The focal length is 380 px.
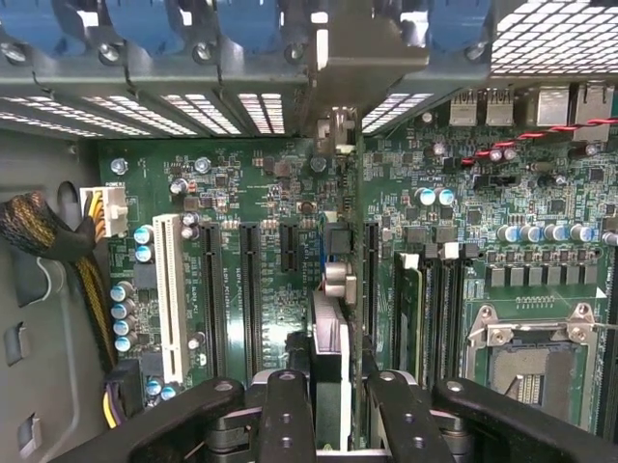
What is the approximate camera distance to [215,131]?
17.1cm

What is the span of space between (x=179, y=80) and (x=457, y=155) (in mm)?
154

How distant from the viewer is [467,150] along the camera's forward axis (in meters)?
0.20

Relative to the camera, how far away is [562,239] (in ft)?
0.65

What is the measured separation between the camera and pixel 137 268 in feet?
0.63

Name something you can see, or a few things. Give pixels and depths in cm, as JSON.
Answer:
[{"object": "green motherboard", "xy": [261, 193], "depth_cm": 19.6}]

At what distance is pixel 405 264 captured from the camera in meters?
0.18

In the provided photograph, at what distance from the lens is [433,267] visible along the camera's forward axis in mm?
194

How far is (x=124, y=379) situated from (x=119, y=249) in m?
0.07

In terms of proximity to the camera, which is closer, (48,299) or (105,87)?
(105,87)

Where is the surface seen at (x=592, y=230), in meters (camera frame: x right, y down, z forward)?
(0.150, -0.003, 0.198)

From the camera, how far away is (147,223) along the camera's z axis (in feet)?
0.64

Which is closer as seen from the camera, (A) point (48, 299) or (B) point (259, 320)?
(A) point (48, 299)

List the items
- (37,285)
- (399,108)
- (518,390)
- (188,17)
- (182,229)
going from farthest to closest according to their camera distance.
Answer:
(518,390)
(182,229)
(37,285)
(399,108)
(188,17)

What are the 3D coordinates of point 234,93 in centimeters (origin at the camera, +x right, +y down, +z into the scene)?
(-1.9, -3.7, 9.7)

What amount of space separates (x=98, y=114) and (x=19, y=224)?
0.153ft

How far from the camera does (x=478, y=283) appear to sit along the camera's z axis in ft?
0.68

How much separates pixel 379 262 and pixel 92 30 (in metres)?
0.16
